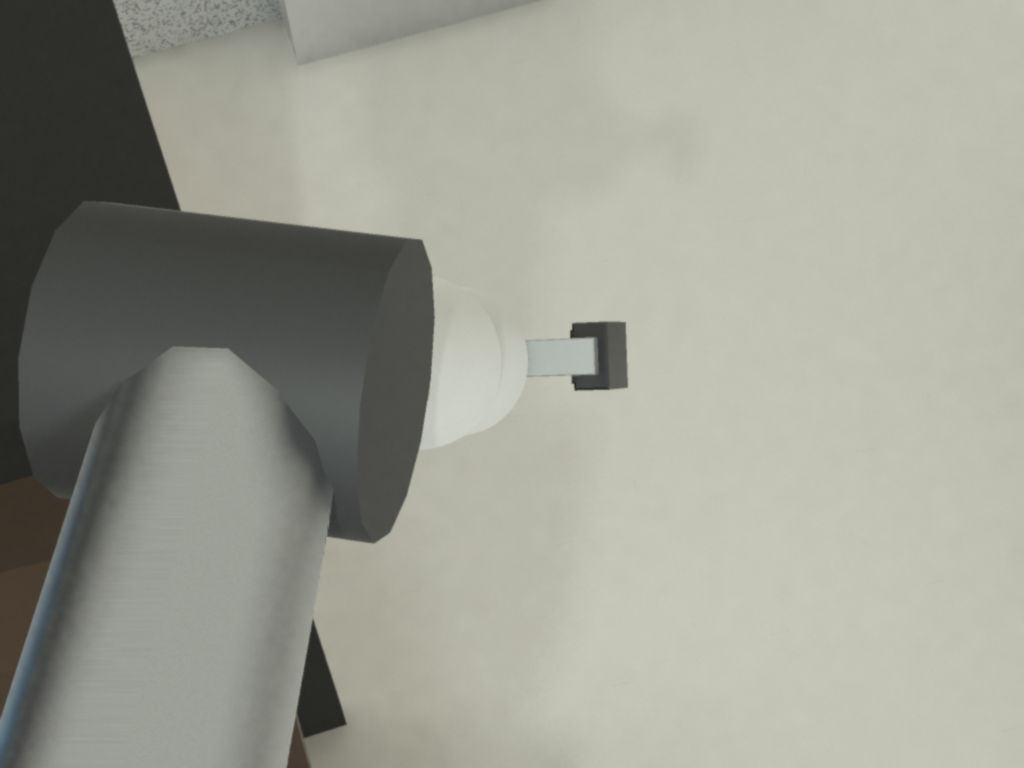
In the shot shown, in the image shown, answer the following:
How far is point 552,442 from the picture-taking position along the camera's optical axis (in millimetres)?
1912

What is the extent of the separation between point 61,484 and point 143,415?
61 mm

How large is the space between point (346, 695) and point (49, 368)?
4.251 ft

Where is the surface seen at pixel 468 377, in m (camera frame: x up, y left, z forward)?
(0.002, 0.015, 0.635)

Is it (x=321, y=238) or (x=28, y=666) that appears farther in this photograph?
(x=321, y=238)

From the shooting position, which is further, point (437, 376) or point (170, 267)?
point (437, 376)

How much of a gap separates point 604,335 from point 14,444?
656mm

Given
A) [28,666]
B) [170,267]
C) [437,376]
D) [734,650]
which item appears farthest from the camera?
[734,650]

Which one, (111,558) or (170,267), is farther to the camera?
(170,267)

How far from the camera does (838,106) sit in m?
2.157

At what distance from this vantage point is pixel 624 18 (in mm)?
2260

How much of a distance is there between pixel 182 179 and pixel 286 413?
1.712m

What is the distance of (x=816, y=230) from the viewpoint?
2.053m

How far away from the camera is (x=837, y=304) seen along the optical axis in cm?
199.2

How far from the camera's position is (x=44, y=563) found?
34.65 inches

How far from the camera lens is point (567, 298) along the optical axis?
2.018 metres

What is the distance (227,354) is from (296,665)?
0.092 m

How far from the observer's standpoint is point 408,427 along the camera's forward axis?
55.4 cm

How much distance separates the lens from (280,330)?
0.494m

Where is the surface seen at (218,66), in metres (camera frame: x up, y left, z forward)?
(0.397, 0.367, 2.253)

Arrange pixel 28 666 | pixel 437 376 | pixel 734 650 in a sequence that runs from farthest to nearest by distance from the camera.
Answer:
pixel 734 650
pixel 437 376
pixel 28 666

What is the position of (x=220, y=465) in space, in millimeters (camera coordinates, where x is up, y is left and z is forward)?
(-21, 75, 466)

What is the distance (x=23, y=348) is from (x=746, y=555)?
1383 mm
